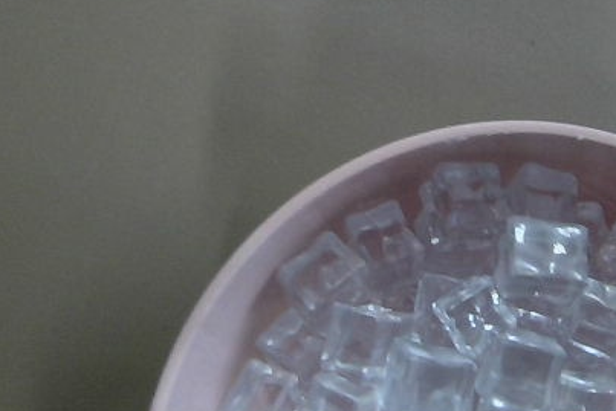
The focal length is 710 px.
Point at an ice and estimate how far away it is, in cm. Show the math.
Pixel: (430, 379)
Edge pixels: (387, 374), (472, 395)
Apparent size = √((472 − 387)² + (395 − 374)²) = 88 px
Real size ≈ 2.8 cm
Depth = focal length × real size ÷ apparent size = 710 × 2.8 ÷ 88 = 22.6 cm
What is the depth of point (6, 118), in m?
0.29
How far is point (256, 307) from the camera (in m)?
0.23
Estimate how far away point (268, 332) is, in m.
0.24
